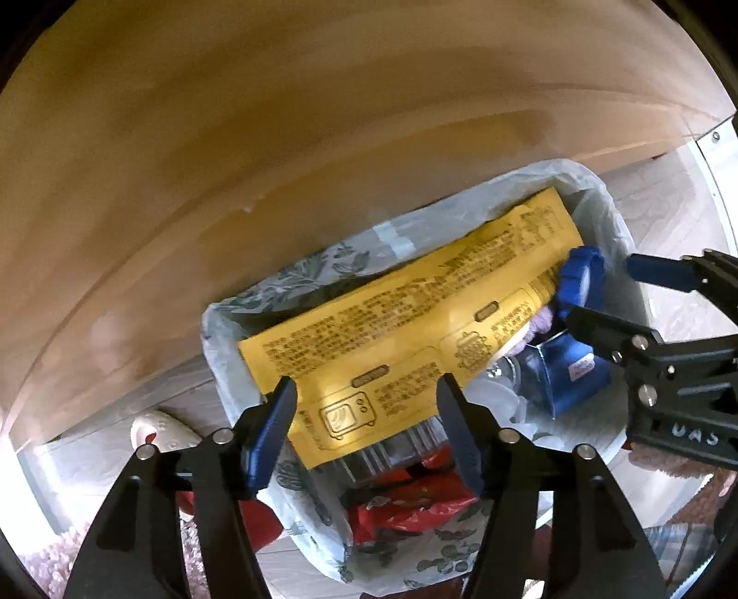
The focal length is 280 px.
(1) Which sits in front relative to the camera, the spot at pixel (469, 423) or the spot at pixel (544, 477)?
Solution: The spot at pixel (544, 477)
(2) Pick the farther one: the spot at pixel (140, 410) or the spot at pixel (556, 353).
Solution: The spot at pixel (140, 410)
(3) Is the spot at pixel (270, 417) nearer the camera than the spot at pixel (167, 416), or is it the reverse?
Solution: The spot at pixel (270, 417)
(4) Tell me the distance between the camera and the spot at pixel (229, 513). Report lengths in mm.
Solution: 46 millimeters
